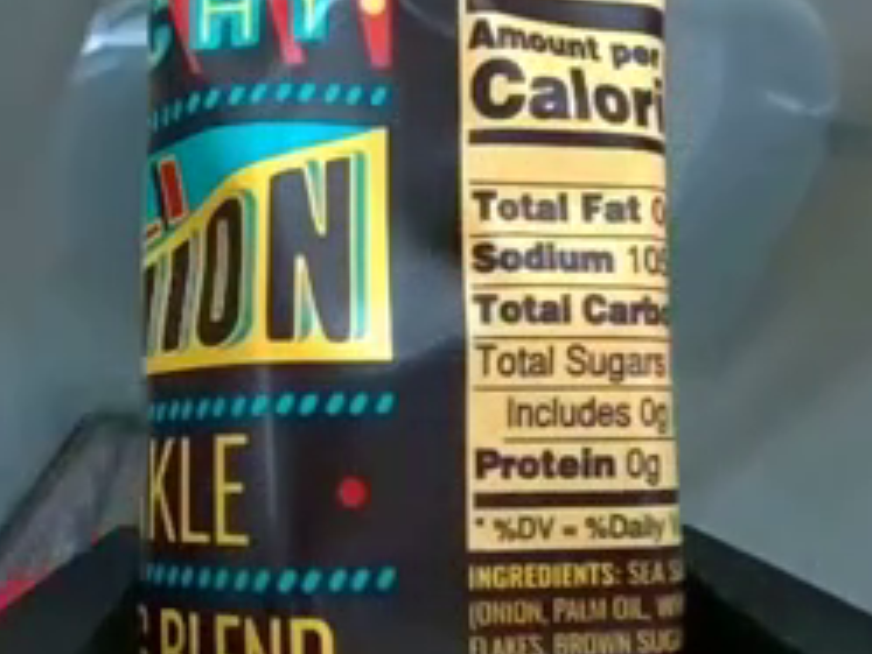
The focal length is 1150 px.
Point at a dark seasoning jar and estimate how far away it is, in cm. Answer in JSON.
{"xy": [400, 368], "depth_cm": 7.6}
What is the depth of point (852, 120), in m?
0.185
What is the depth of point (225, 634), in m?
0.077
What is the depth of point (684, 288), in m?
0.198
